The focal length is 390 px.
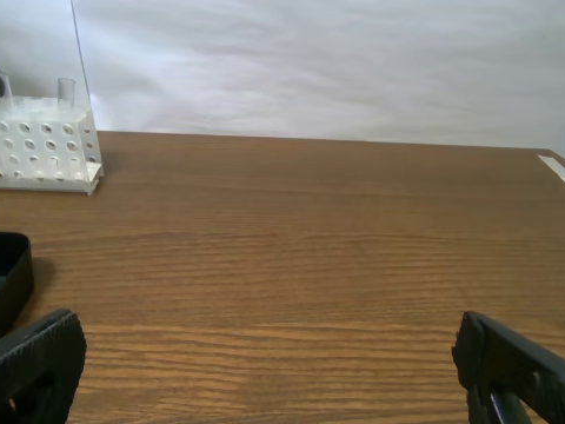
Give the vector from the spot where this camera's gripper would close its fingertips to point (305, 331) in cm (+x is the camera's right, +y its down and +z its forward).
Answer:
(2.1, 6.5, 20.7)

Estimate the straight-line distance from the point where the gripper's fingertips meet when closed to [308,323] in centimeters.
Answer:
22.4

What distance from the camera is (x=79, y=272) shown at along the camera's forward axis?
0.332 metres

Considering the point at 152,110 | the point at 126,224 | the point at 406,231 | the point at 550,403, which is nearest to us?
the point at 550,403

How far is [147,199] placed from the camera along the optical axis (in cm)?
44.0

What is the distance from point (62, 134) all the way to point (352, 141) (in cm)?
42.3

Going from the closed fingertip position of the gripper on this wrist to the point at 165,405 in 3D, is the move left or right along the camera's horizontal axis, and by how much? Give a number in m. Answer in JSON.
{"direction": "left", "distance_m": 0.073}

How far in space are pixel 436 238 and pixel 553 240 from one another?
0.146m

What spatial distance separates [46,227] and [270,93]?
363mm

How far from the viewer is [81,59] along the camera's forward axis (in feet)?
1.734

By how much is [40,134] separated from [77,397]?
0.393 m

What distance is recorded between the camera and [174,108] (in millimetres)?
583

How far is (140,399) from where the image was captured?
243mm

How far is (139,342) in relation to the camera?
0.279 metres

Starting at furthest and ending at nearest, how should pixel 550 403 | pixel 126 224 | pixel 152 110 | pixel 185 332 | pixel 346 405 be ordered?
pixel 152 110 → pixel 126 224 → pixel 185 332 → pixel 346 405 → pixel 550 403

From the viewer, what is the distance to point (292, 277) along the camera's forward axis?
35.5 cm

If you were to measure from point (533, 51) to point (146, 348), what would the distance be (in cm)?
66.8

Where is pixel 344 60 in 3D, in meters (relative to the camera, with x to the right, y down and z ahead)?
(0.091, -0.223, 0.572)

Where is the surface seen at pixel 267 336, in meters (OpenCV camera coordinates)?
(-0.012, 0.097, 0.297)

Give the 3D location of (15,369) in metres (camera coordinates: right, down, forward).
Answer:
(-0.051, 0.030, 0.071)

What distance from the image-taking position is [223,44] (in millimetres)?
542

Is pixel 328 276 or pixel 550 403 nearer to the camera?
pixel 550 403

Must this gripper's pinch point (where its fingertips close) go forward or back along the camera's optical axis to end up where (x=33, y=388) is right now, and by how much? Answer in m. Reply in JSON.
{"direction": "back", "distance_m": 0.021}

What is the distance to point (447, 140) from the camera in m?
0.667

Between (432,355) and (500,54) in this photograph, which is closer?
(432,355)

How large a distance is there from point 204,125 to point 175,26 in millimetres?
145

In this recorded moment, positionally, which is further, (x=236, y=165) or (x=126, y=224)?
(x=236, y=165)
